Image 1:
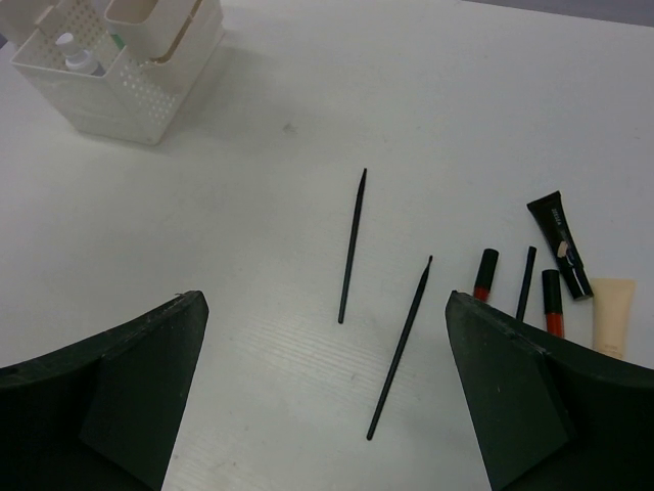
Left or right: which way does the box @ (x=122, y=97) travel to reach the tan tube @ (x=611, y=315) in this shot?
right
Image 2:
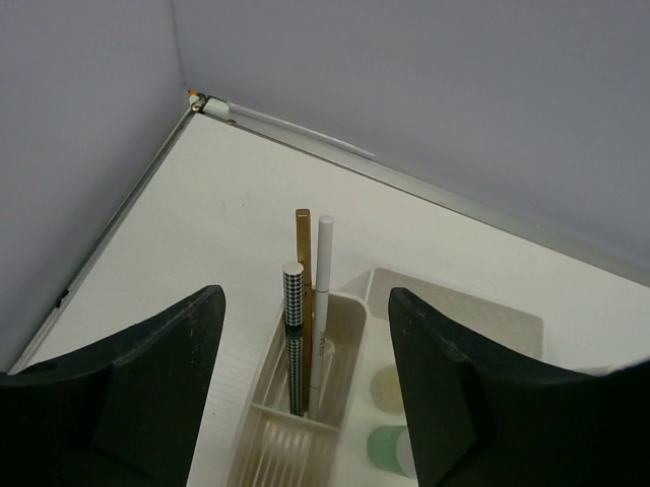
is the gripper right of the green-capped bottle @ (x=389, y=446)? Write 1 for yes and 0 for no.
0
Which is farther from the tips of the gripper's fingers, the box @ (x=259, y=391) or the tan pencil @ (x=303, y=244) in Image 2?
the box
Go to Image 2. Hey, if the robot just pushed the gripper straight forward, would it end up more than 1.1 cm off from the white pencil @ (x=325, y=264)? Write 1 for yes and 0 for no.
1
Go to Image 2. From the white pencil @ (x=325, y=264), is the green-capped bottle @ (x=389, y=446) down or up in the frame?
down
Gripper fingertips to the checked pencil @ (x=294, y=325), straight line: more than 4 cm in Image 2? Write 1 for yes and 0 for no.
1
